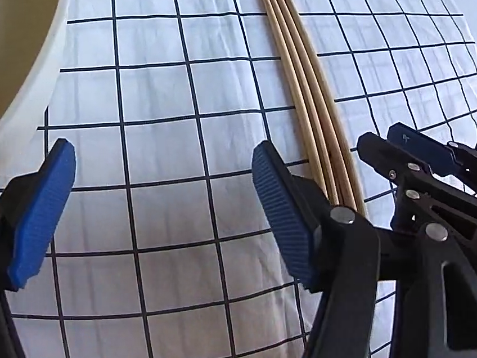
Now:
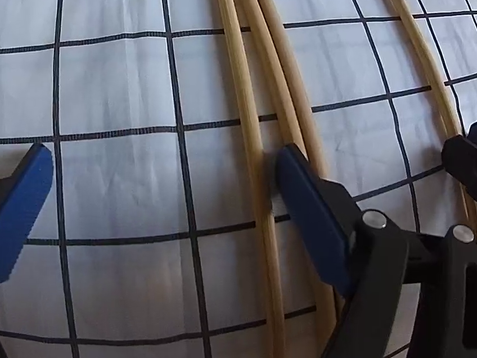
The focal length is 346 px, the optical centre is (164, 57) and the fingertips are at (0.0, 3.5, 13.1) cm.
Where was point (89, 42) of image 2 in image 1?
[208, 61]
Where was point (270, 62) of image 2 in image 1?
[307, 77]
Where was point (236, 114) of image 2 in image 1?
[292, 105]
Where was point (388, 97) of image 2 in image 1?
[366, 96]
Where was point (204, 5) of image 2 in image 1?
[268, 43]
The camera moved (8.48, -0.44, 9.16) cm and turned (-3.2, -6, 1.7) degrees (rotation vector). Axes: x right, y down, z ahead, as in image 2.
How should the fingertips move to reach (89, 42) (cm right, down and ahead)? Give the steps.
Same point in image 1: (208, 61)
Lens distortion: small
With the camera's turn undone = (208, 61) rotated by (3.2, 6, -1.7) degrees = (245, 40)
Parallax in x = 245 - 89 = 156 px
Pixels from centre = 245 - 164 = 81 px
Depth = (focal length * move right - pixels from centre * move ahead) / parallax = (346 * 8.48 - 81 * 9.16) / 156 = (2934.08 - 741.96) / 156 = 2192.12 / 156 = 14.1 cm
Right of the camera = (x - centre x) * depth / focal length = (89 - 164) * 14.1 / 346 = -3.1 cm
Down from the camera = (y - centre y) * depth / focal length = (42 - 57) * 14.1 / 346 = -0.6 cm
Offset = (right, down, depth) - fingertips = (-3.1, -0.6, 14.1) - (0.0, 3.5, 13.1) = (-3.1, -4.1, 1.0) cm
Would the fingertips close on that exact spot? no
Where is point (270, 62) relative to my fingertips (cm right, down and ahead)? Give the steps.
Same point in image 1: (307, 77)
Lens distortion: too large to triangulate
Depth by eye ≈ 13.2 cm
Right of the camera ≈ 4.2 cm
Down from the camera ≈ 0.2 cm
Offset = (right, down, depth) - fingertips = (4.2, 0.2, 13.2) - (0.0, 3.5, 13.1) = (4.2, -3.3, 0.1) cm
Would the fingertips close on that exact spot? no
